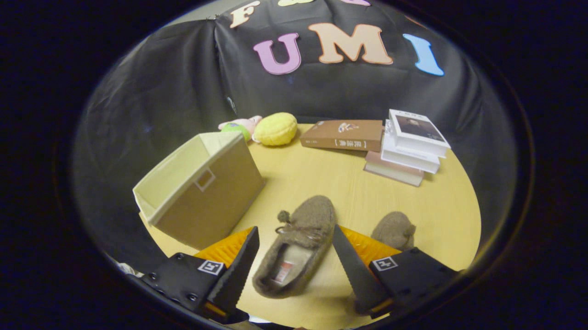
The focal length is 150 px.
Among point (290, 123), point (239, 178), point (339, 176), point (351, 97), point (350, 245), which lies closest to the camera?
point (350, 245)

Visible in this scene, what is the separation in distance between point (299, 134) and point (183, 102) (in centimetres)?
72.8

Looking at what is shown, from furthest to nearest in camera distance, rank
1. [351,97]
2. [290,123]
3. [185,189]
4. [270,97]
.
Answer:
[270,97] → [351,97] → [290,123] → [185,189]

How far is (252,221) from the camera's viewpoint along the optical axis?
1.053 ft

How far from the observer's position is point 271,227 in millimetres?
303

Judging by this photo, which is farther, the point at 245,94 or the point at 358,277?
the point at 245,94

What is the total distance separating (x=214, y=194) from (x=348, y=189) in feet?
0.972

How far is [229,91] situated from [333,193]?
42.26 inches

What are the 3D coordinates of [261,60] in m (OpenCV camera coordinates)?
(-0.228, -0.792, 0.668)

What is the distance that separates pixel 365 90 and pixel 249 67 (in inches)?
29.22

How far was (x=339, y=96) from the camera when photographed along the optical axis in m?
0.695

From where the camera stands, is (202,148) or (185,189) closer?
(185,189)

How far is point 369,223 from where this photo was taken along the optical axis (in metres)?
0.269

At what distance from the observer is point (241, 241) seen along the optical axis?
0.106 metres

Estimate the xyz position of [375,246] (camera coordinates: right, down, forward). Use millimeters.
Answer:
(61, 68, 92)

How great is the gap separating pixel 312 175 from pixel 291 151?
0.158 meters

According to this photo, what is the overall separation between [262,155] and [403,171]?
465mm

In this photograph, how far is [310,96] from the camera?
76.5 centimetres

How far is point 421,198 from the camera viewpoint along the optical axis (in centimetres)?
26.7

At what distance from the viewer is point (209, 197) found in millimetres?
236

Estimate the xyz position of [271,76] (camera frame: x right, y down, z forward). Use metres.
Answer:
(-0.162, -0.667, 0.742)

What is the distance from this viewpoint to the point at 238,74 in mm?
777
